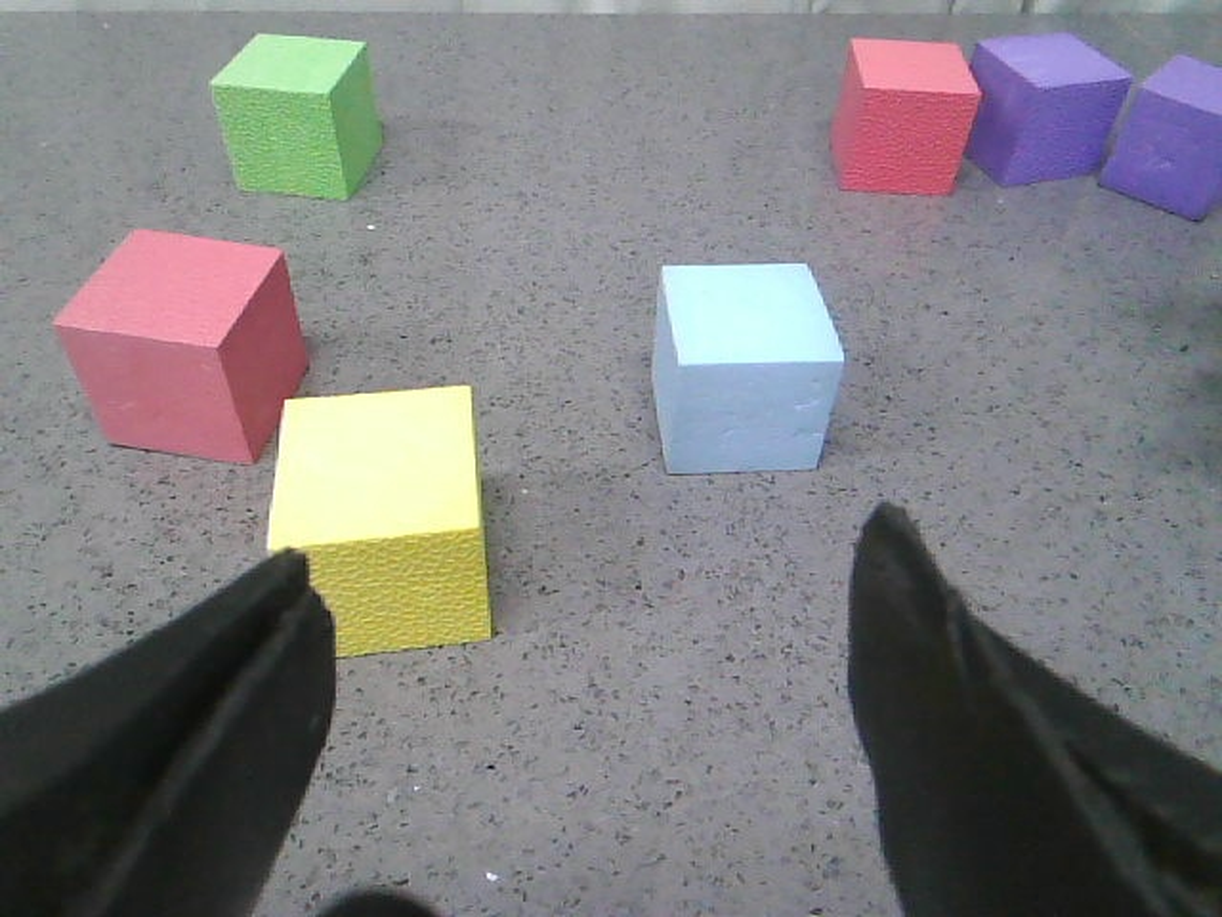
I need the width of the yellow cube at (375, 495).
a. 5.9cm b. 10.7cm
a
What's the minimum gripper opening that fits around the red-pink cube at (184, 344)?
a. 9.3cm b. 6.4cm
a
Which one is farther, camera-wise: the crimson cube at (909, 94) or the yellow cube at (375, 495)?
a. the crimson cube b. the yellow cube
a
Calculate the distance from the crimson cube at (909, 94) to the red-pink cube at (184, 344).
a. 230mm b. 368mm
b
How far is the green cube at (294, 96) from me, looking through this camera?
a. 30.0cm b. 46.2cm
b
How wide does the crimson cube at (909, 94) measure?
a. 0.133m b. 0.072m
b
